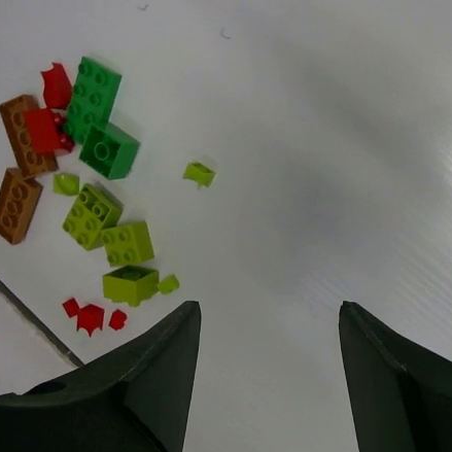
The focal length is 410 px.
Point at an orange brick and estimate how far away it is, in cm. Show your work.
Location: (32, 164)
Opposite edges: (15, 98), (40, 173)
Size in pixels = sqrt((40 - 15)^2 + (173 - 98)^2) = 79 px
Physical size: about 6.3 cm
Distance = focal length * physical size / size in pixels = 410 * 6.3 / 79 = 32.7 cm
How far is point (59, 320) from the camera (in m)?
0.389
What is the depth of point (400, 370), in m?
0.084
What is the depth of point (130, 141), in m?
0.305
